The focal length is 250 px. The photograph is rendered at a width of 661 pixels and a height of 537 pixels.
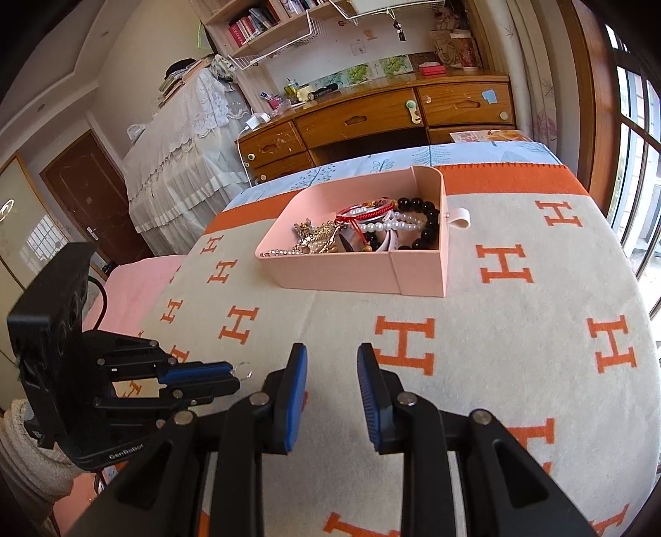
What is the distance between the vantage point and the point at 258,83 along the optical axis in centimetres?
104.2

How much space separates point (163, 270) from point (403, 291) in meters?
0.945

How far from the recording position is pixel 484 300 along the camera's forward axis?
0.544 ft

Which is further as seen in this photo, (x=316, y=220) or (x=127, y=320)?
(x=127, y=320)

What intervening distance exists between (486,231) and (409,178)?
0.099 metres

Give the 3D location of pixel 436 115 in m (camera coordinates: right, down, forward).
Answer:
(0.360, -0.582, 0.668)

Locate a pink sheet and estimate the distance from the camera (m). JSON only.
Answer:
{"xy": [131, 284], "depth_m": 0.929}

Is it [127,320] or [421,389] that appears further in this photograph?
[127,320]

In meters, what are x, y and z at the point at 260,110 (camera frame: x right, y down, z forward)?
(-0.390, -0.952, 1.102)

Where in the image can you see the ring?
(244, 370)

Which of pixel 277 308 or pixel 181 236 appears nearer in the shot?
pixel 277 308

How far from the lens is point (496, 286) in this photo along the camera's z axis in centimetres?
16.8

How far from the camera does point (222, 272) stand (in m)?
0.344

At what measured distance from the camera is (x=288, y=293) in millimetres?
257

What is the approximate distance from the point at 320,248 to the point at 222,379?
0.528ft

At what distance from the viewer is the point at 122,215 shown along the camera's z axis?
7.116ft

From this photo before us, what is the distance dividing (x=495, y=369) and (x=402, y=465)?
0.084 m

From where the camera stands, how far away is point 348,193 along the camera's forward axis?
29.0cm

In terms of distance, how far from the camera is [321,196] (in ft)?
0.999
